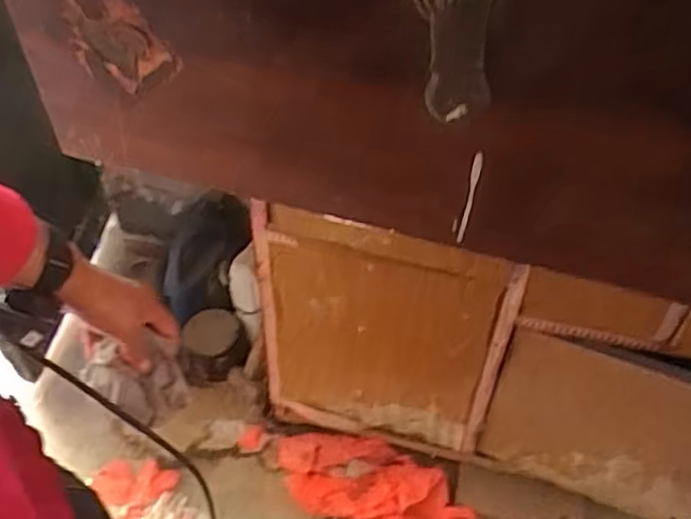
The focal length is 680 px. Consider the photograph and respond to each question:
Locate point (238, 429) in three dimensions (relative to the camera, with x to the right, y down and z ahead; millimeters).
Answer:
(-222, 353, 1400)

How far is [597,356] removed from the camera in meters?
1.036

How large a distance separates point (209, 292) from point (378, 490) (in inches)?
21.21

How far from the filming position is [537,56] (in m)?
0.576

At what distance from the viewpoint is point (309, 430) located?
1.373 metres

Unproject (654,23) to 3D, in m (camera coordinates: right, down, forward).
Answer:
(0.235, -0.179, 0.539)

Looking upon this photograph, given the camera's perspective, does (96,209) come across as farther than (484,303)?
Yes

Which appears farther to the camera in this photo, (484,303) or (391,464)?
(391,464)

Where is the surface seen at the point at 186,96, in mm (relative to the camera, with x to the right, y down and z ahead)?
(-167, -171, 713)

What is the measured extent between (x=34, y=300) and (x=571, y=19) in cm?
46.8

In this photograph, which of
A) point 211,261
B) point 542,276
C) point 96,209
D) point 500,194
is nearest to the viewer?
point 500,194

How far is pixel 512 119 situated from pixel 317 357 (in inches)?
26.88

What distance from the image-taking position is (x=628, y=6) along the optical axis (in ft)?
1.745

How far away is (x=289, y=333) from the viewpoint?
118.3cm

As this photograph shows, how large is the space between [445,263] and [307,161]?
307mm

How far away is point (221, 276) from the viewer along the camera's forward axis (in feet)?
4.777

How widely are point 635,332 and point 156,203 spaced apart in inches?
44.38

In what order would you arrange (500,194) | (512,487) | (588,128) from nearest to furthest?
(588,128)
(500,194)
(512,487)

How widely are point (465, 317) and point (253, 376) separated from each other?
580mm

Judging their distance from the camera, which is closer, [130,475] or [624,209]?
[624,209]

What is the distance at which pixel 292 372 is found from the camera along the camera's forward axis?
49.36 inches

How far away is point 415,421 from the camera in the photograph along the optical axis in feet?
4.078

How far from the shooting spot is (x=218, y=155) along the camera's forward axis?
2.467 feet
